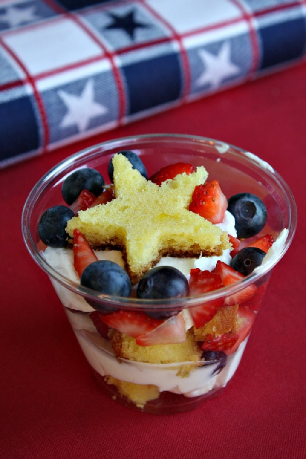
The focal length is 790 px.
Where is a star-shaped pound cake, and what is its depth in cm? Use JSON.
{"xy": [150, 220], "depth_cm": 25.9}
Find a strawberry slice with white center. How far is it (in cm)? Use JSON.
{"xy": [131, 322], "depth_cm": 24.0}
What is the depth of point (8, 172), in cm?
38.2
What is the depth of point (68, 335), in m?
0.30
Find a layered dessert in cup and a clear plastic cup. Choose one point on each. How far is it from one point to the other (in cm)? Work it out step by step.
Layered dessert in cup: at (159, 261), depth ≈ 26.0 cm
Clear plastic cup: at (79, 313), depth ≈ 25.8 cm
Gap in the image plane ≈ 3.1 cm
Depth gap = 26.0 - 25.8 = 0.2 cm
Distance = √(gap in the image plane² + depth gap²) = √(3.1² + 0.2²) = 3.1 cm
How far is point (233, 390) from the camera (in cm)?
28.3
